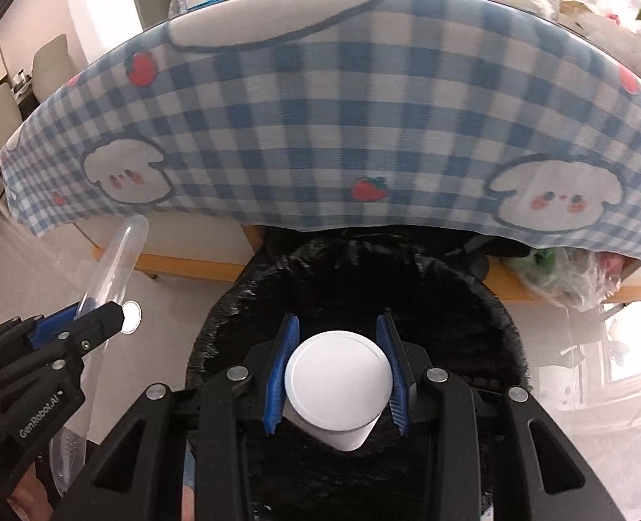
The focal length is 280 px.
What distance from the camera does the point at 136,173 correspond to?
17.5 cm

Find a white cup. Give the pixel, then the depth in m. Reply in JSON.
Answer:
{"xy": [338, 386], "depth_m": 0.082}

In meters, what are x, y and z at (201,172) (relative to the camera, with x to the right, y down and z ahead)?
(-0.081, -0.058, 0.168)

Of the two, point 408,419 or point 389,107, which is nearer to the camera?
point 408,419

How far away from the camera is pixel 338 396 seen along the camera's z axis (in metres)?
0.079

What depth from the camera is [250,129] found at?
0.134 m

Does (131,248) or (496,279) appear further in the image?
(496,279)

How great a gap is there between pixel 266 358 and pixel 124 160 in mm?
188

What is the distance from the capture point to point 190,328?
501 mm

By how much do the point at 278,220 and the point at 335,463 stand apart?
12.02 inches

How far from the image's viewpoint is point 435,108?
0.354ft

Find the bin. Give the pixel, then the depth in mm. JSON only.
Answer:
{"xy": [504, 321], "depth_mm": 187}

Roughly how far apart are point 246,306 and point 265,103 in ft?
0.548

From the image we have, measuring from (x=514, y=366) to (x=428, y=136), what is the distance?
0.614 ft

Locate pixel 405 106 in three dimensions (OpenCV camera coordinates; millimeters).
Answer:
(39, -72, 111)

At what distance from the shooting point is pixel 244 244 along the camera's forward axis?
31.1cm

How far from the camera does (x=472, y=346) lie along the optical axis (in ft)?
0.733

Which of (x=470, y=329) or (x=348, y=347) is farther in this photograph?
(x=470, y=329)

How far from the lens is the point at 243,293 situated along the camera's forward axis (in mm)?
231
